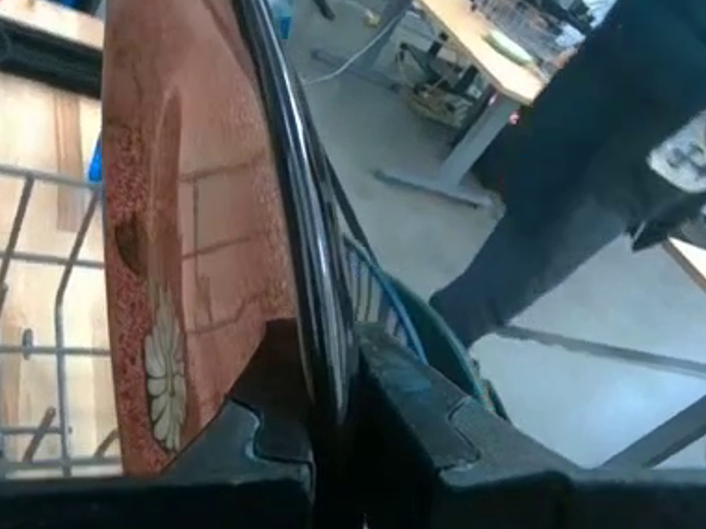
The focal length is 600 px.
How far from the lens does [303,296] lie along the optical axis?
8.1 centimetres

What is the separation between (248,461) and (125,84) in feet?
0.437

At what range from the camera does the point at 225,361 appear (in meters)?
0.126

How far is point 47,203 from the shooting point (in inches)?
17.76

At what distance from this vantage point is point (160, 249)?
154 mm

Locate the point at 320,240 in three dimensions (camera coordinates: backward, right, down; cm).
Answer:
(-8.3, -0.5, -0.3)

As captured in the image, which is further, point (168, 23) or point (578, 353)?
point (578, 353)

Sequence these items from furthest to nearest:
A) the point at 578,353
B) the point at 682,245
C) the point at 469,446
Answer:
the point at 578,353 → the point at 682,245 → the point at 469,446

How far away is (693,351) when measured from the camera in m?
3.374

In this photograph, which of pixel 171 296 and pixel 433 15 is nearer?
pixel 171 296

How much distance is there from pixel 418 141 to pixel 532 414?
6.060ft

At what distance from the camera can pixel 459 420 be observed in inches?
2.86

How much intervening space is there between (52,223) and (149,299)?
1.073 ft

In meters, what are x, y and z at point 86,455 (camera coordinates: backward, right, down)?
(-0.328, -0.149, 0.107)

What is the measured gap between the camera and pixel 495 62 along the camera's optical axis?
2700 mm

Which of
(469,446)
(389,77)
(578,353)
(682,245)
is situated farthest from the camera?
(389,77)

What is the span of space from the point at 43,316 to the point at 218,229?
1.020 feet

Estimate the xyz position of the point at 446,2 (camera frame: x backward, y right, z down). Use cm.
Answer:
(-319.0, 48.4, -137.1)

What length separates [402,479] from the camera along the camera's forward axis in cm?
6.9

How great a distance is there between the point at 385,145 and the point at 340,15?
172.6 centimetres

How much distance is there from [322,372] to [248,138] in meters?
0.051

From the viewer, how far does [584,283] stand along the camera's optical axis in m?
3.303

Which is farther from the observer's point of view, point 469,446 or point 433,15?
point 433,15
